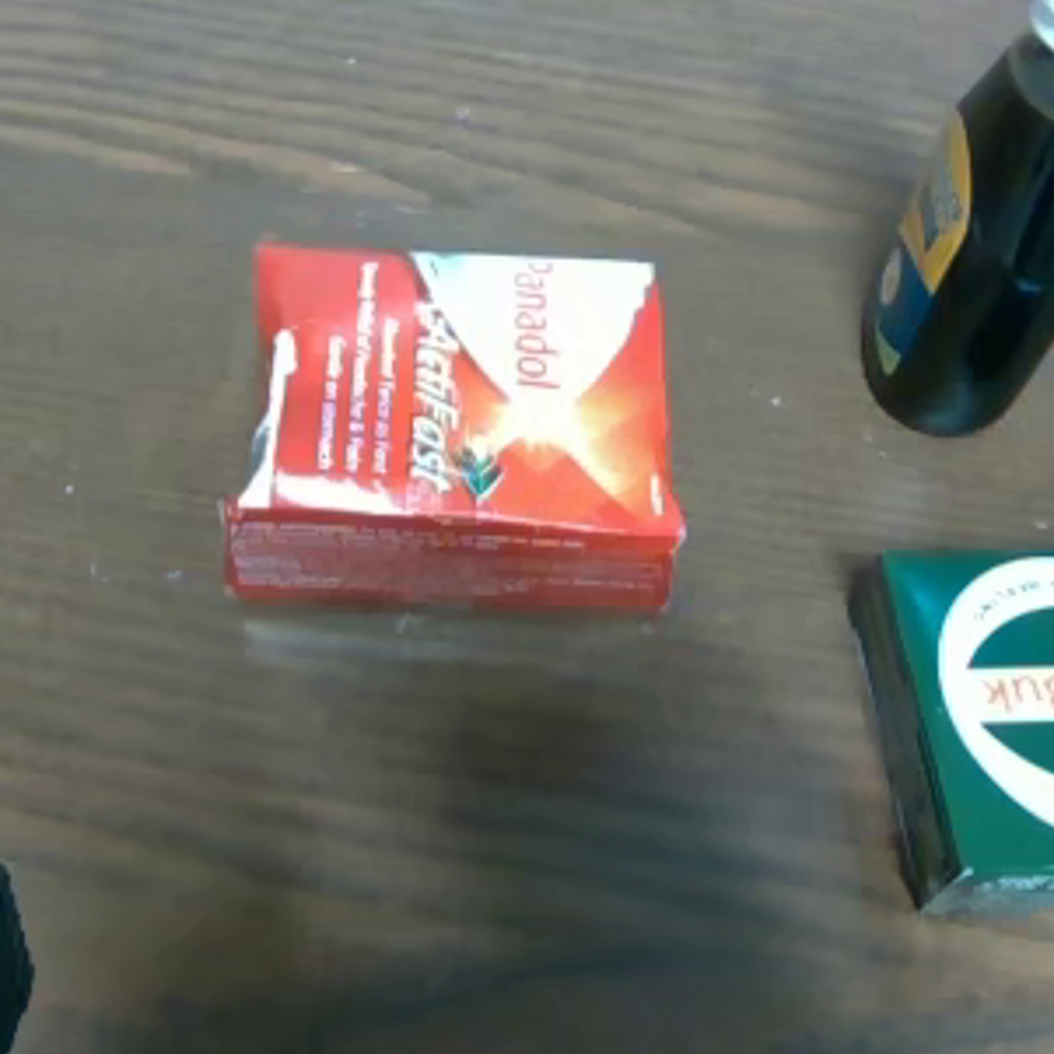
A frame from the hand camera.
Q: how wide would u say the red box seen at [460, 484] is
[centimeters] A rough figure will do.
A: about 8 cm
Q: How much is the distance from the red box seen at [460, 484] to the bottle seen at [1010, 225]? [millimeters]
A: about 119 mm
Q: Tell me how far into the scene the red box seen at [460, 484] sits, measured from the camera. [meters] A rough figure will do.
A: about 0.21 m
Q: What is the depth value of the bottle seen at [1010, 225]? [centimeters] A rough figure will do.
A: about 22 cm
